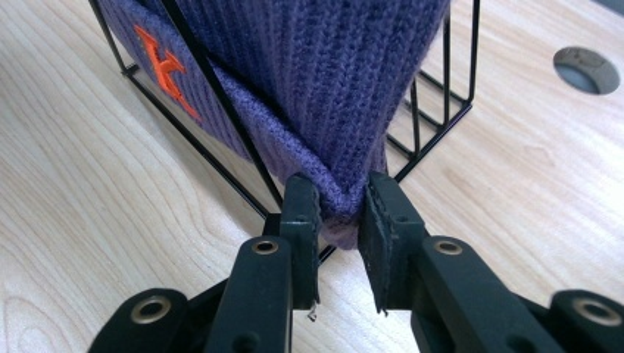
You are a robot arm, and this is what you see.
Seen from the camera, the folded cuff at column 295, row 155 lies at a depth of 8.4cm.
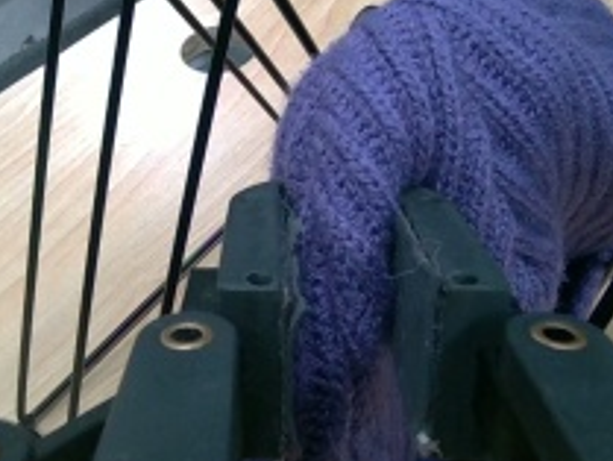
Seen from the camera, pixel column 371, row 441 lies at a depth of 9.7cm.
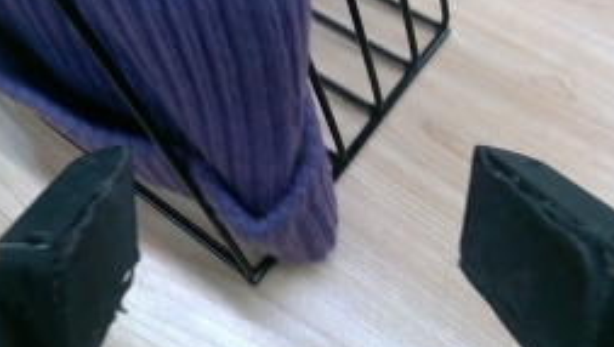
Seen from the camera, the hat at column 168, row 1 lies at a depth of 9.0cm.
